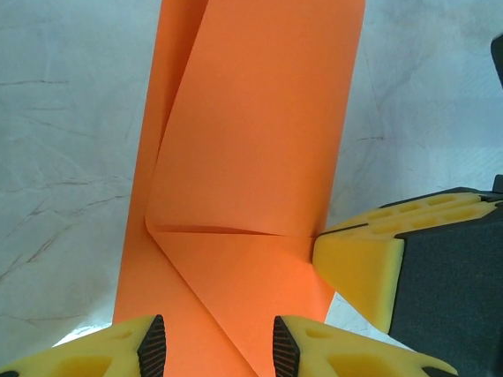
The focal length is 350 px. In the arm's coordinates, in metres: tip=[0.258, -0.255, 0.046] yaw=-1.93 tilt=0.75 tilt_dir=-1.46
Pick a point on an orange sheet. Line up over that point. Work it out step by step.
Orange sheet: at (252, 66)
Going straight down, the gripper lands at: (161, 299)
Error right in the picture ≈ 0.038 m
Error up in the picture ≈ 0.078 m
Picture right, in the arm's axes = (cos(yaw), sin(yaw)) = (cos(-1.93), sin(-1.93)) = (-0.352, -0.936)
Picture up, in the arm's axes = (-sin(yaw), cos(yaw)) = (0.936, -0.352)
Move = error right × picture right + error up × picture up = 0.038 × (-0.352, -0.936) + 0.078 × (0.936, -0.352) = (0.060, -0.063) m
Goal = tip + move = (0.258, -0.255) + (0.060, -0.063) = (0.318, -0.318) m
Length of the move = √(0.060² + (-0.063)²) = 0.087 m
Lined up before the move (within 0.02 m)? 0.087 ≥ 0.02, so no
